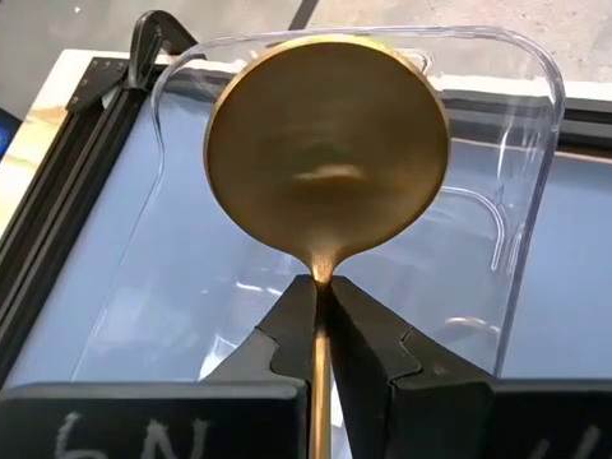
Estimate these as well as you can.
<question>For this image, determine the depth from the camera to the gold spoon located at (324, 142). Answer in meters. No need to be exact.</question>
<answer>0.10</answer>
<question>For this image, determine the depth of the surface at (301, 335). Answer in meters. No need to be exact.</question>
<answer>0.07</answer>
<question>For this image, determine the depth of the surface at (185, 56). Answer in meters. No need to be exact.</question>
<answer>0.34</answer>
